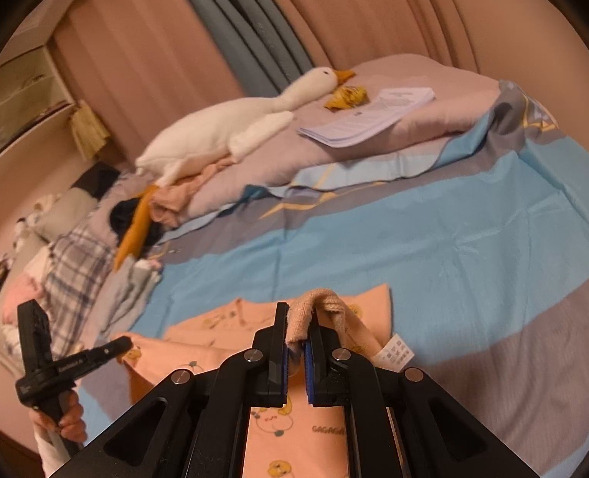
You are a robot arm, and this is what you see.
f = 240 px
* **sensor-to-spot at pixel (363, 173) distance:** 40.3 centimetres
* **sensor-to-spot at pixel (430, 103) distance:** 37.1 centimetres
* **sensor-to-spot at pixel (225, 92) distance:** 108.1 centimetres
* **sensor-to-spot at pixel (121, 398) distance:** 28.1 centimetres
* **sensor-to-spot at pixel (116, 304) distance:** 43.7 centimetres
* **sensor-to-spot at pixel (421, 341) distance:** 18.3 centimetres
* **the spot at pixel (246, 122) camera range:** 68.1 centimetres
* **distance from the spot at pixel (246, 122) to the spot at pixel (421, 341):** 73.5 centimetres
